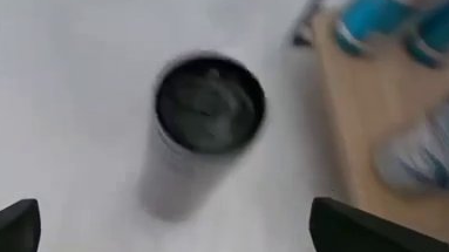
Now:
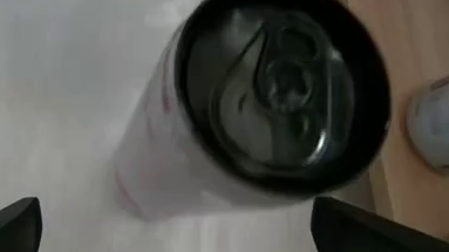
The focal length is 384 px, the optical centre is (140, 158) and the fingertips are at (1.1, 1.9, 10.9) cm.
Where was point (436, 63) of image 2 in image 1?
[400, 118]
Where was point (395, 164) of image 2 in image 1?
[371, 194]
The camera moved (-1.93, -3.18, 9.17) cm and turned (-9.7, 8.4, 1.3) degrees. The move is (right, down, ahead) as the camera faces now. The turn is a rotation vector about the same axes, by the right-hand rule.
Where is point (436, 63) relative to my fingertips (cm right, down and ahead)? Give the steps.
Match in image 1: (400, 118)
Lens distortion: small
With the camera's turn undone = (400, 118) rotated by (9.7, -8.4, -1.3) degrees = (330, 51)
Disparity in x = 330 - 436 = -106 px
Pixels from centre = 330 - 140 = 190 px
Depth = (focal length * move right - pixels from centre * move ahead) / disparity = (384 * (-1.93) - 190 * 9.17) / (-106) = (-741.12 - 1742.3) / (-106) = -2483.42 / (-106) = 23.4 cm
Right of the camera ≈ 18.3 cm
Down from the camera ≈ -5.9 cm
Offset = (right, down, depth) - fingertips = (18.3, -5.9, 23.4) - (1.1, 1.9, 10.9) = (17.2, -7.8, 12.5) cm
Would closing now pinch that exact spot? no
